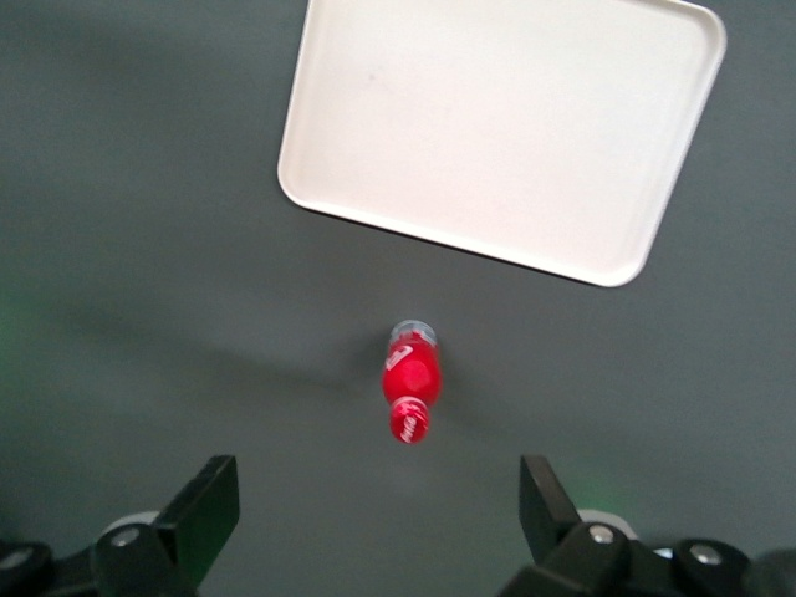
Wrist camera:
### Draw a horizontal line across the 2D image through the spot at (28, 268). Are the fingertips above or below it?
Below.

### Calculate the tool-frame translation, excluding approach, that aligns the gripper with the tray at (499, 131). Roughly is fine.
Right 10 centimetres, up 18 centimetres.

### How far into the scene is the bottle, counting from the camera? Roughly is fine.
39 centimetres.

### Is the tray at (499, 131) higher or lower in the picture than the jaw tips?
Higher.

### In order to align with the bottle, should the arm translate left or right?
Right.

